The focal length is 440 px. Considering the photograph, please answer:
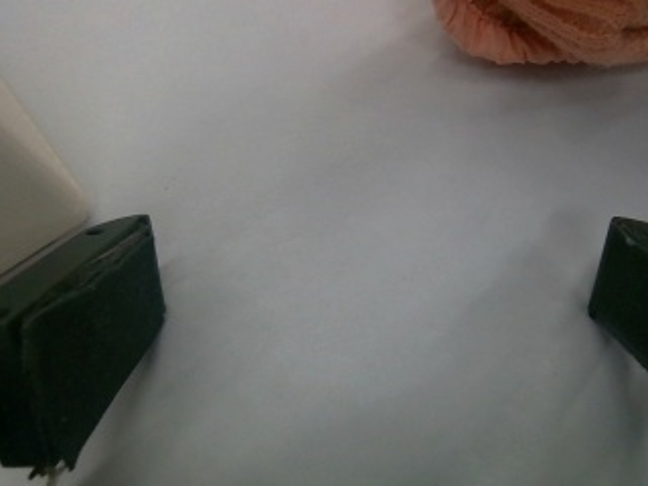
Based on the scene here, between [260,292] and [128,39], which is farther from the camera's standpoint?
[128,39]

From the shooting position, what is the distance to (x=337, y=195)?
107 millimetres

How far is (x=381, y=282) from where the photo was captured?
98 millimetres

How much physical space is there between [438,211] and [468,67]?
48 millimetres

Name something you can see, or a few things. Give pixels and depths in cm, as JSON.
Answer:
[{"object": "cuff", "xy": [606, 29], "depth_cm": 9.8}]

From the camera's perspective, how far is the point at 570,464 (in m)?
0.08

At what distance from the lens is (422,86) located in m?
0.12

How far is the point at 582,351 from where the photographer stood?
89mm

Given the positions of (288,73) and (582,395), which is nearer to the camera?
(582,395)

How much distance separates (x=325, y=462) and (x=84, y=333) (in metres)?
0.05

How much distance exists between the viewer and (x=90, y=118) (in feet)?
0.35

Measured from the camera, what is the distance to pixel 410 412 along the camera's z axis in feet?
0.28

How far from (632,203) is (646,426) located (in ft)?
0.16

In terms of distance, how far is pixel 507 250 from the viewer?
0.10 metres

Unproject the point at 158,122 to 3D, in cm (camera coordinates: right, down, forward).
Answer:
(-4.0, -2.9, 10.9)

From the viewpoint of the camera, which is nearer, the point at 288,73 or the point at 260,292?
the point at 260,292

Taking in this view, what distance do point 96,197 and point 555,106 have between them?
0.389 ft

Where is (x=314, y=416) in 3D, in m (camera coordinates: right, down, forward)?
(-0.002, 0.034, 0.087)
